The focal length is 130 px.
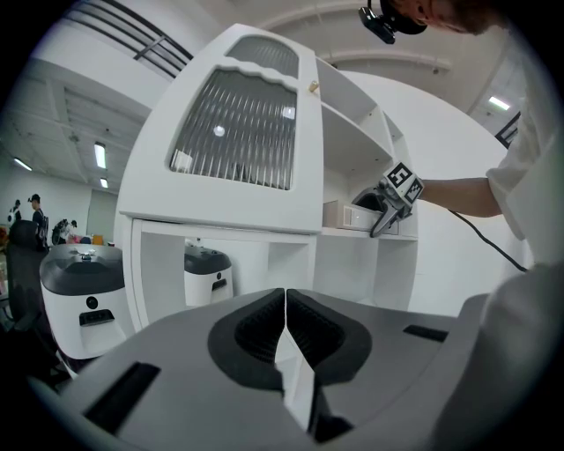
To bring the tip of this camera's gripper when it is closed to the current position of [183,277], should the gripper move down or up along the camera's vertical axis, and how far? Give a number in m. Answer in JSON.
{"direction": "down", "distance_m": 0.098}

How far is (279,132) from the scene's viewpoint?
0.20m

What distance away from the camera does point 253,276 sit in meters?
1.19

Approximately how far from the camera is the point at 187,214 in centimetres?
14.2

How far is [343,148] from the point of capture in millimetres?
427

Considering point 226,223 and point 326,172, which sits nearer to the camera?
point 226,223

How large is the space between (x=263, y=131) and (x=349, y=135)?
321mm

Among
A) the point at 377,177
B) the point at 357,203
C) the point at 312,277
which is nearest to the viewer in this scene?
the point at 312,277

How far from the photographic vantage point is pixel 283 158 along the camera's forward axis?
0.20m

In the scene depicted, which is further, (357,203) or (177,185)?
(357,203)

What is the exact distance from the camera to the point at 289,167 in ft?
0.68

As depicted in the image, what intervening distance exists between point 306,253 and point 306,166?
0.15 metres

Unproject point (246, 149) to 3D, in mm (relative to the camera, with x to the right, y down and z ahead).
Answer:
(-56, -114, 182)

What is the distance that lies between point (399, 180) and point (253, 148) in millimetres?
335

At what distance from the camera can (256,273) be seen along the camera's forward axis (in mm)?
1199

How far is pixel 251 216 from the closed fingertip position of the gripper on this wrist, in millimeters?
104

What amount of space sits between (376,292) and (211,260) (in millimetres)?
1134

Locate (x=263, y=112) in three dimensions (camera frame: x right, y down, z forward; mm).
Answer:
(-35, -200, 195)

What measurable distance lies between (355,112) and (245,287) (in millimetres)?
1543

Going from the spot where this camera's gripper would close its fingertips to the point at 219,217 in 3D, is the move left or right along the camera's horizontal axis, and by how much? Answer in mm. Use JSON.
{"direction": "left", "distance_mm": 88}

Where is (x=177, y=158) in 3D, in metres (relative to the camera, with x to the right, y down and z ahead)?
(-0.143, -0.089, 0.141)

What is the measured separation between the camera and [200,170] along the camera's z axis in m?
0.15

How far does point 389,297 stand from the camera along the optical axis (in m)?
0.59

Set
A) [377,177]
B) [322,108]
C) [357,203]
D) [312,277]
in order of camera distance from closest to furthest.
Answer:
[312,277], [322,108], [357,203], [377,177]

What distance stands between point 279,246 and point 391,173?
1.145 feet

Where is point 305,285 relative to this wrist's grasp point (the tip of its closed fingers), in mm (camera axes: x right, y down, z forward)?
(32, 59, 118)
